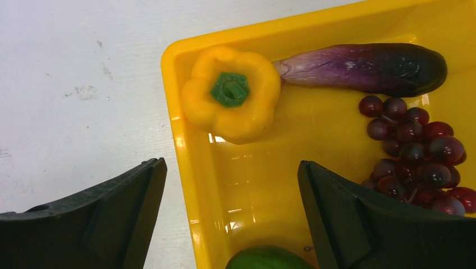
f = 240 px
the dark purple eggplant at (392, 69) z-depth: 0.196 m.
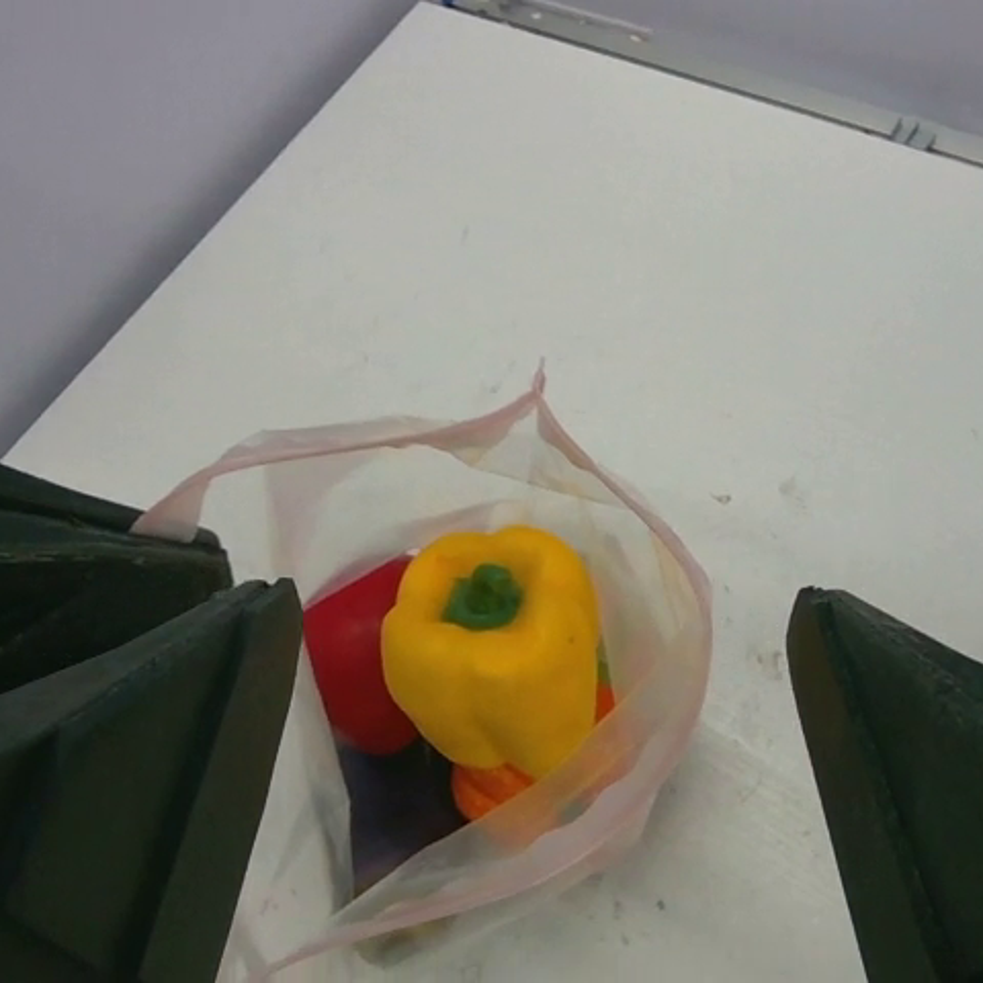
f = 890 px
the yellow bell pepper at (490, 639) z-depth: 0.283 m.
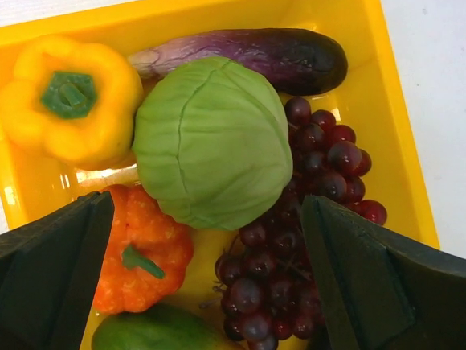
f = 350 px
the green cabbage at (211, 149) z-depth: 0.167 m.
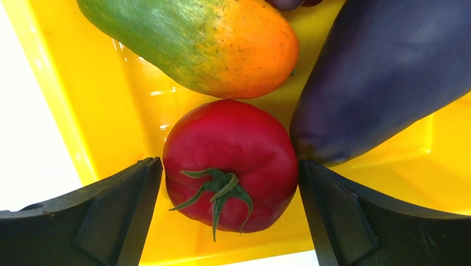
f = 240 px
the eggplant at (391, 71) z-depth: 0.107 m.
